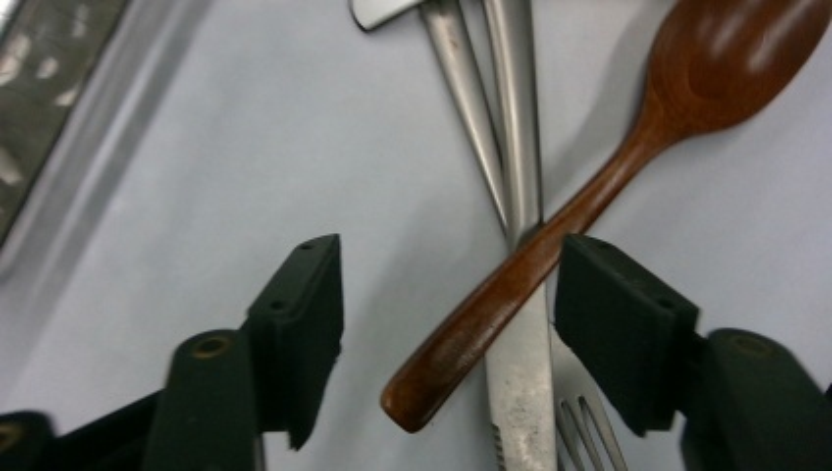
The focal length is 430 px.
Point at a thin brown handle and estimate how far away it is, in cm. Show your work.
Location: (426, 379)
Edges: (392, 419), (662, 115)
Apparent span = sqrt((662 - 392)^2 + (419 - 115)^2) = 407 px
Physical span: about 12.2 cm
Depth = focal length * physical span / apparent span = 430 * 12.2 / 407 = 12.9 cm
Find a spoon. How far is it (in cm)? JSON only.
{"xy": [732, 44], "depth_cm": 11.9}
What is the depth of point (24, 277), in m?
0.147
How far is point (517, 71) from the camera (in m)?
0.133
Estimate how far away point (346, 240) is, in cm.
14.3
